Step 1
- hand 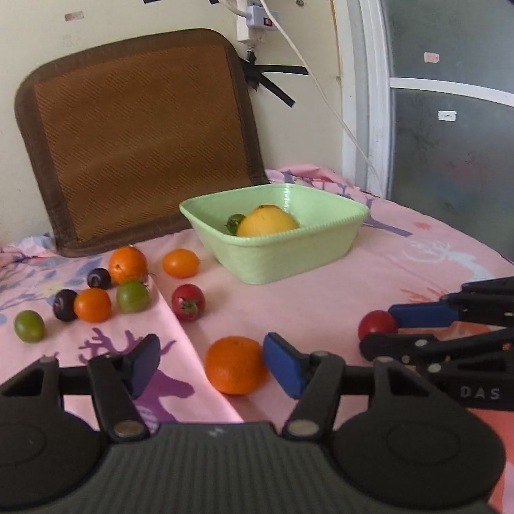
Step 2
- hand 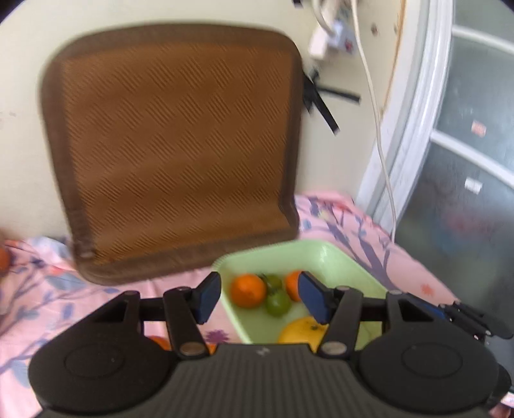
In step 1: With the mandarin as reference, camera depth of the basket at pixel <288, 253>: farther.
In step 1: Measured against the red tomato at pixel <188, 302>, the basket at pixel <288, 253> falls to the right in the image.
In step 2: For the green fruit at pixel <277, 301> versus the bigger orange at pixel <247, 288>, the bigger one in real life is the bigger orange.
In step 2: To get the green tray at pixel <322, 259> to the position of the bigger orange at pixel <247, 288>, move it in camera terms 9.7 centimeters to the left, 2.1 centimeters down and 6.5 centimeters back.
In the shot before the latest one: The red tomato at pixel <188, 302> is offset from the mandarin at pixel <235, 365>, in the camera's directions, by 3.1 centimeters to the left, 2.8 centimeters up and 6.7 centimeters forward.
